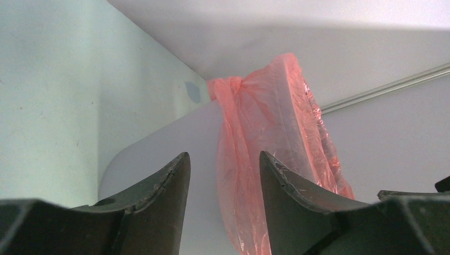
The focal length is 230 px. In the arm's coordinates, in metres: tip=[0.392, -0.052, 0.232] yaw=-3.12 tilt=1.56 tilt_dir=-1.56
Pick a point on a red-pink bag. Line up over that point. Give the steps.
Red-pink bag: at (280, 100)
Going straight down, the gripper lands at: (53, 216)
Offset right in the image: about 0.020 m
Offset up in the image: about 0.046 m
Image right, in the arm's axes = (cos(yaw), sin(yaw)) = (cos(-3.12), sin(-3.12)) = (-1.000, -0.022)
Image up, in the arm's axes = (-sin(yaw), cos(yaw)) = (0.022, -1.000)
Move = offset right * image right + offset up * image up = 0.020 * (-1.000, -0.022) + 0.046 * (0.022, -1.000) = (-0.019, -0.046) m
New position = tip + move = (0.392, -0.052) + (-0.019, -0.046) = (0.373, -0.098) m
Distance to move = sqrt((-0.019)^2 + (-0.046)^2) = 0.050 m
Lined up before moving (within 0.02 m)? 0.050 >= 0.02, so no
